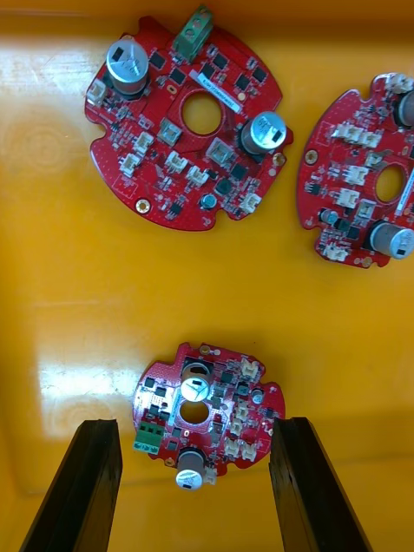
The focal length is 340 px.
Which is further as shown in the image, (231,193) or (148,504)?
(148,504)

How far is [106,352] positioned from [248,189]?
0.391 ft

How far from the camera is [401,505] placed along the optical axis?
0.220m

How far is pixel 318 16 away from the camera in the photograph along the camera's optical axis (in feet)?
0.488

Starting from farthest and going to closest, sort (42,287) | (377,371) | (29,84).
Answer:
(377,371), (42,287), (29,84)

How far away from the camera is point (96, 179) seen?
16.2 centimetres

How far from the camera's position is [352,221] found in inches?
6.91

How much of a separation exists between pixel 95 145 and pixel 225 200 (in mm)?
63

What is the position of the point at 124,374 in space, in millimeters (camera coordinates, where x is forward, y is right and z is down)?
(200, -48, 58)

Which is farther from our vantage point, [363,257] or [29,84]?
[363,257]

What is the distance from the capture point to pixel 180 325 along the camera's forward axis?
0.635 feet

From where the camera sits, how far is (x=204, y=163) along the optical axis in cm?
15.6

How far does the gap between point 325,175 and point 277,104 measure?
4.1 centimetres

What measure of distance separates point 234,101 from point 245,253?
0.245 feet

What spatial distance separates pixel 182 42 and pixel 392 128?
0.106 metres

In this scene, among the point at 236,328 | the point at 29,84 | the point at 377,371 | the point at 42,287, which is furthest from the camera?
the point at 377,371

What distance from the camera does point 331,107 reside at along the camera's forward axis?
15.2 centimetres

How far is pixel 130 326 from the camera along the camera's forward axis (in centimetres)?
19.0

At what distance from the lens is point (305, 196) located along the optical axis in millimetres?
164

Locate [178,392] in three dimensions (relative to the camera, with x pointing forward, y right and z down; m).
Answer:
(0.201, -0.017, 0.069)

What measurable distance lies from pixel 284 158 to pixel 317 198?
0.025 m

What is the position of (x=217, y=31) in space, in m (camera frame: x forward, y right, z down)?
(0.147, 0.005, -0.108)

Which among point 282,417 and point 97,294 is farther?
point 282,417
